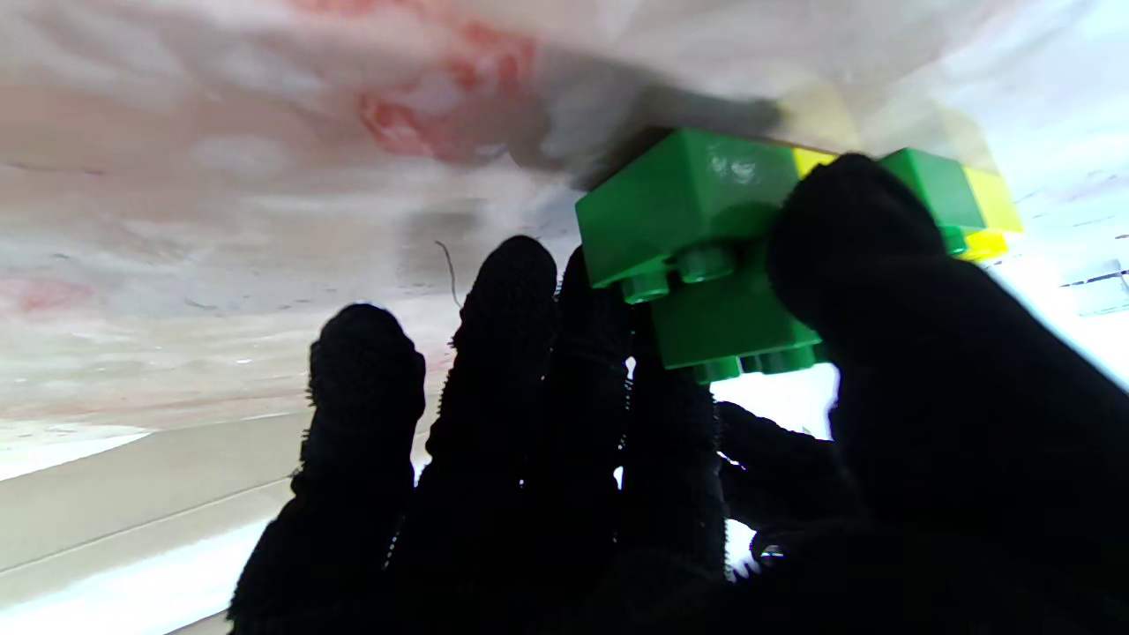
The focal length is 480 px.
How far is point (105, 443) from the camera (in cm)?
35.0
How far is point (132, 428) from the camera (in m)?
0.332
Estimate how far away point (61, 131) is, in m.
0.060
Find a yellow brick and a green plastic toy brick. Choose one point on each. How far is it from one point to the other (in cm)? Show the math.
Yellow brick: at (990, 186), depth ~ 13.2 cm
Green plastic toy brick: at (688, 204), depth ~ 7.9 cm
Offset in the image plane ~ 10.1 cm
Depth offset = 13.2 - 7.9 = 5.3 cm
Straight-line distance = sqrt(offset in the image plane**2 + depth offset**2) = sqrt(10.1**2 + 5.3**2) = 11.4 cm
